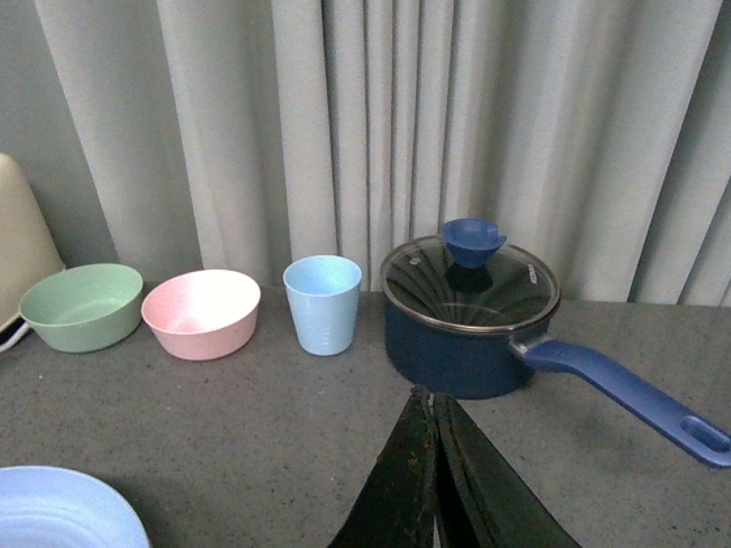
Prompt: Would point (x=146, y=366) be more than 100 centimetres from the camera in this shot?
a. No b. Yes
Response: a. No

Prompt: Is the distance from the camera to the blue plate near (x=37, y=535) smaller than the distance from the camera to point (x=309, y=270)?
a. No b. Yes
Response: b. Yes

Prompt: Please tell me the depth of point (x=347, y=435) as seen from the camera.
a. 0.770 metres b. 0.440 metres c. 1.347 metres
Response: b. 0.440 metres

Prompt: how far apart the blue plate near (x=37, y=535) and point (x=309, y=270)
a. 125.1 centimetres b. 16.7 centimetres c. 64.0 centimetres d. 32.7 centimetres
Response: d. 32.7 centimetres

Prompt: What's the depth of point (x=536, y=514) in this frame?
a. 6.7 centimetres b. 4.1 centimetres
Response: a. 6.7 centimetres

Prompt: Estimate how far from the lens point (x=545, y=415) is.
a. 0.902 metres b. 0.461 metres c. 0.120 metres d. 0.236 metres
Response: b. 0.461 metres

